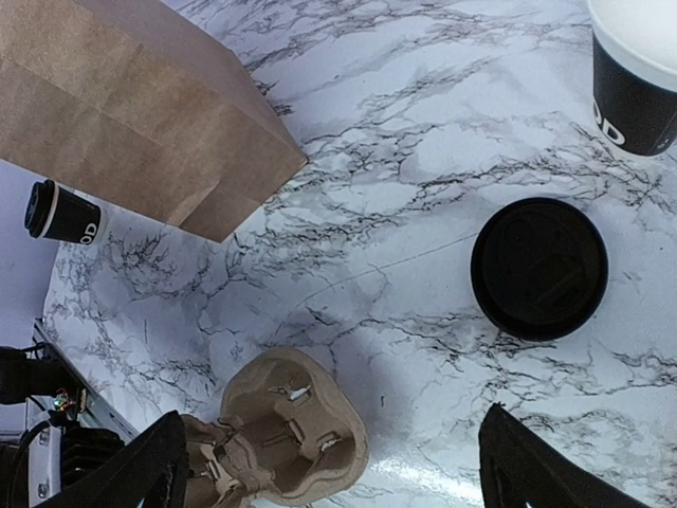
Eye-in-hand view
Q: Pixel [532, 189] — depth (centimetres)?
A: 22.0
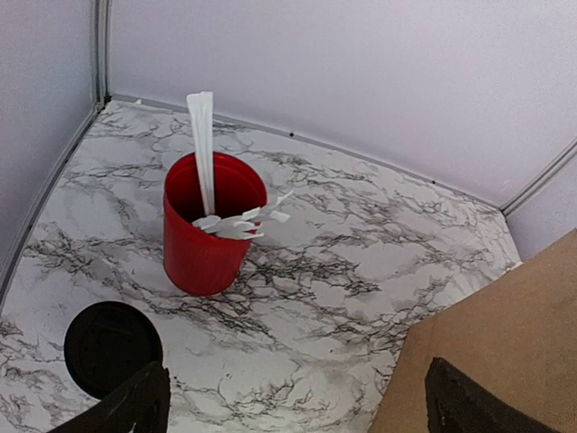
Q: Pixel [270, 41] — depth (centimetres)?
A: 49.3
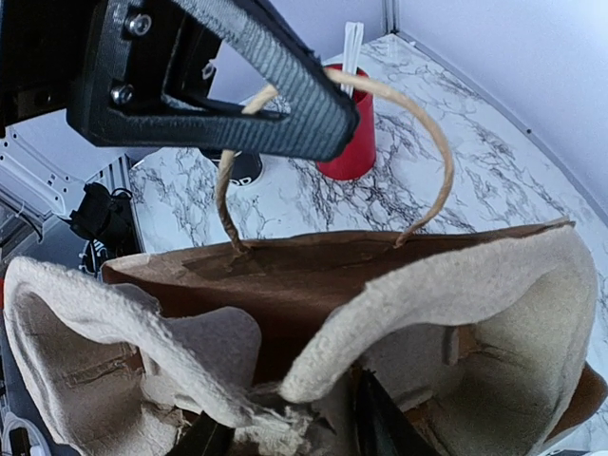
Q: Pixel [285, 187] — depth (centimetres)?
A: 54.0
